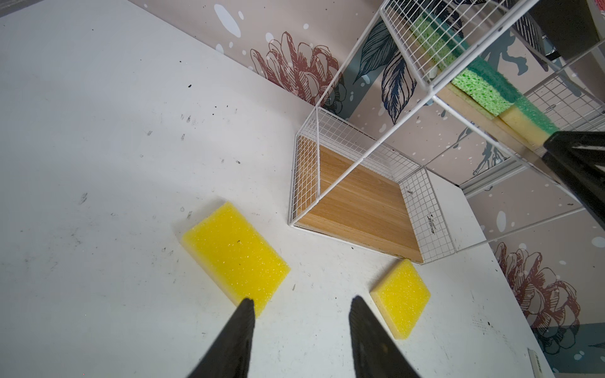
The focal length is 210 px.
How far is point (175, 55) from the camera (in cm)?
39.3
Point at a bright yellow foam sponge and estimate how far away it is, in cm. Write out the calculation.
Location: (234, 254)
Opposite edges: (203, 220), (271, 296)
Size in pixels = sqrt((271 - 203)**2 + (296 - 220)**2) = 102 px
Actual size ~ 11.3 cm
Depth = focal length * actual size / size in pixels = 210 * 11.3 / 102 = 23.3 cm
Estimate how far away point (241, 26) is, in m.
0.463
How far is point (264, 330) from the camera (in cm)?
24.1
